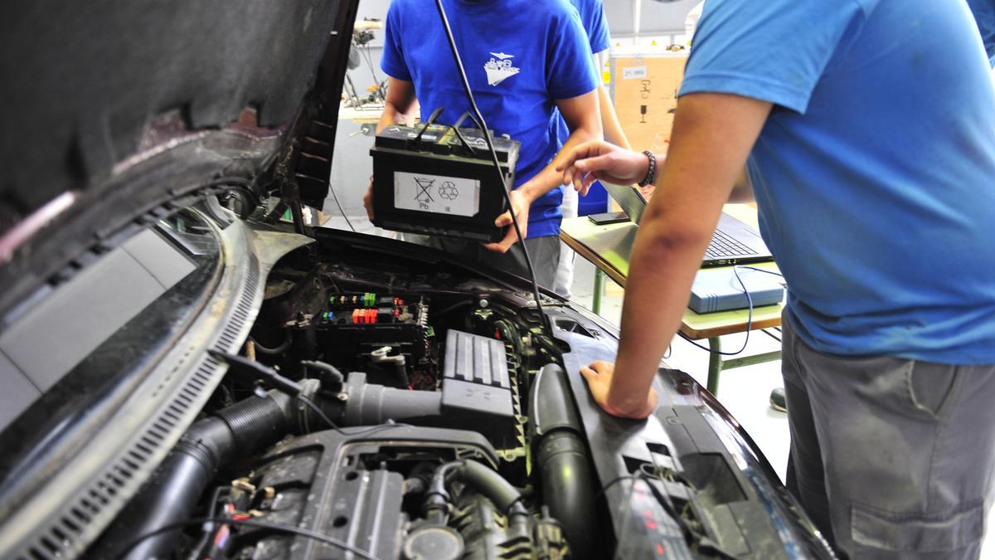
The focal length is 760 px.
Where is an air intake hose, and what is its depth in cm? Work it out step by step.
Pixel: (563, 460)
Opposite edges: (546, 367), (581, 559)
Size in pixels = √((581 − 546)² + (559 − 367)²) = 195 px
Real size ≈ 25.2 cm
Distance = focal length × real size ÷ size in pixels = 760 × 25.2 ÷ 195 = 98.2 cm
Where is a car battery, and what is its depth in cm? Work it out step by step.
Pixel: (439, 182)
Opposite edges: (374, 172), (512, 183)
Size in pixels = √((512 − 374)² + (183 − 172)²) = 138 px
Real size ≈ 24.7 cm
Distance = focal length × real size ÷ size in pixels = 760 × 24.7 ÷ 138 = 136.0 cm
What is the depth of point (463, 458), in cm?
96.5
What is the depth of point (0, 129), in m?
0.62
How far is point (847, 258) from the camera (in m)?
0.97
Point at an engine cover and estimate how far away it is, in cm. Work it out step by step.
Pixel: (344, 489)
Opposite edges: (235, 537), (479, 435)
Size in pixels = √((479 − 235)² + (537 − 435)²) = 264 px
Real size ≈ 31.8 cm
Distance = focal length × real size ÷ size in pixels = 760 × 31.8 ÷ 264 = 91.5 cm
